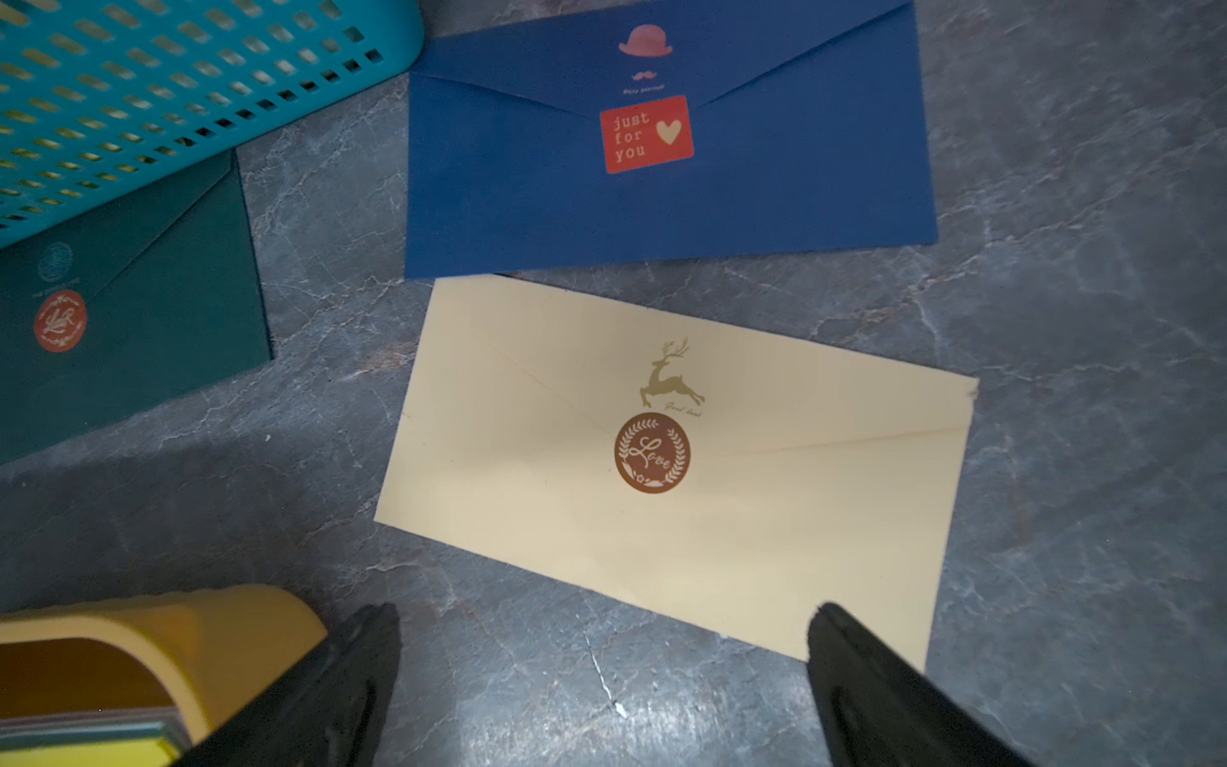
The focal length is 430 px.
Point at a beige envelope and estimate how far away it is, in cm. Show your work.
Pixel: (664, 532)
Endpoints: (401, 413), (948, 532)
Apparent size = sqrt((948 - 401)^2 + (532 - 413)^2) = 560 px
Physical size: about 22.2 cm
Depth = focal length * physical size / apparent size = 430 * 22.2 / 560 = 17.0 cm
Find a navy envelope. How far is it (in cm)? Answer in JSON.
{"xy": [664, 206], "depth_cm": 18.0}
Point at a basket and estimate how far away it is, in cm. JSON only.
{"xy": [131, 100], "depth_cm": 16.5}
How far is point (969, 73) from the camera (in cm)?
17.0
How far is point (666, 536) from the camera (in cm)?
17.1
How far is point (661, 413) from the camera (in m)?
0.175
